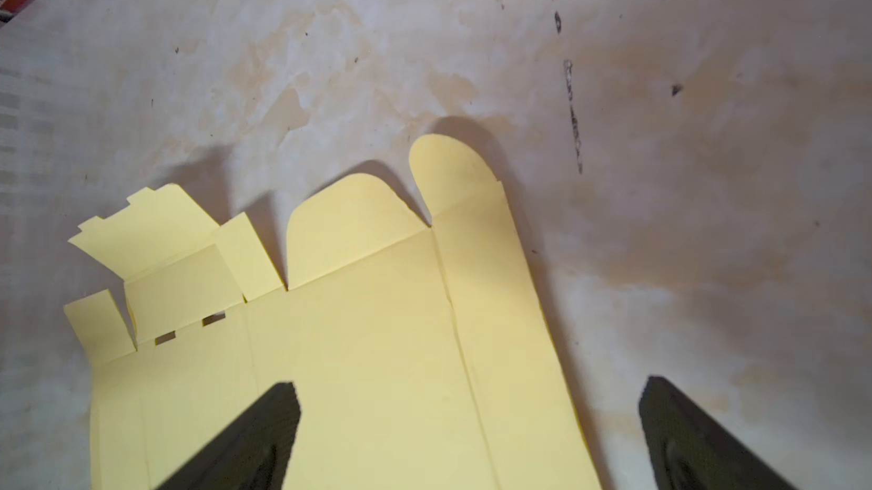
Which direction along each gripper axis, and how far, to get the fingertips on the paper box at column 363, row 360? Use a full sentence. In gripper coordinates, the offset from the fingertips to the paper box at column 363, row 360 is 4.9 centimeters to the left, 5.6 centimeters down and 6.3 centimeters forward.
